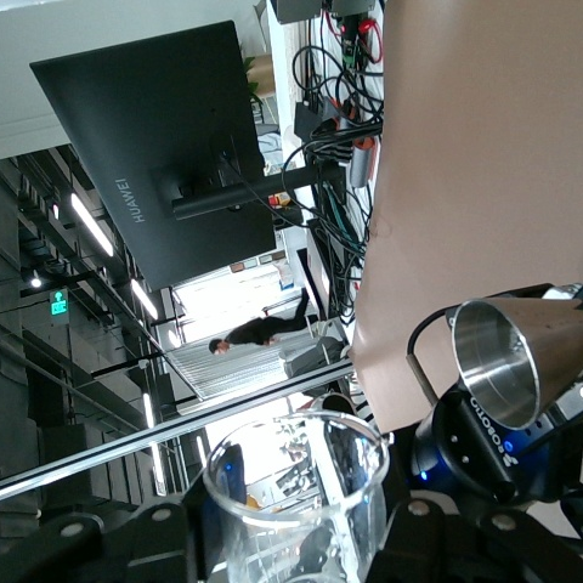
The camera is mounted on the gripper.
in the image, relative to the dark monitor, is the cup left or right? right
Is the dark monitor narrow enough to fit in a gripper that opens to 0.17 metres? Write 1 for yes and 0 for no. 0
Relative to the photo, should the dark monitor be pushed down or up so it arrives at the cup? down
Depth from the camera, the cup as reference: is the dark monitor farther or closer? farther
